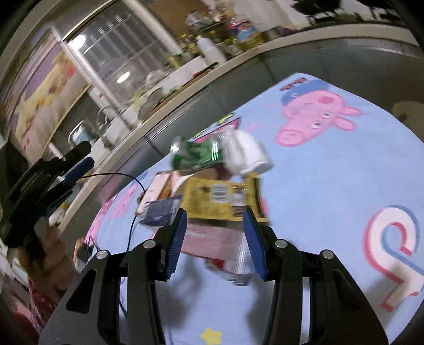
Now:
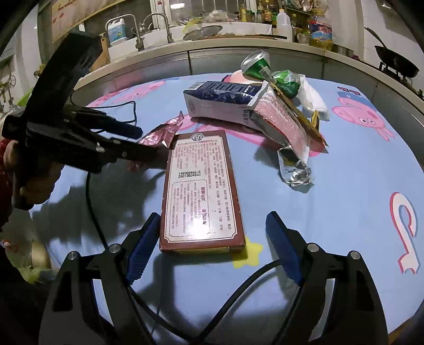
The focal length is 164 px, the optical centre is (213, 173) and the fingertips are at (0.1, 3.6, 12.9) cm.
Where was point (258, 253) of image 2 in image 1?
[219, 337]
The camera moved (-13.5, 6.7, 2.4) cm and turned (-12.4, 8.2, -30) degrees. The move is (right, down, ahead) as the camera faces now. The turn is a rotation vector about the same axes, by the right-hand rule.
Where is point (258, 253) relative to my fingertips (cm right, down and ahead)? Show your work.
In image 1: (219, 337)
Lens distortion: too large to triangulate
Depth ~ 11.3 cm
Right of the camera ~ 3.5 cm
Down from the camera ~ 6.2 cm
From the fingertips = (right, down, depth) - fingertips = (3.5, 6.2, 11.3) - (0.1, 3.6, 12.9) = (3.4, 2.6, -1.6) cm
Between the fingers? no
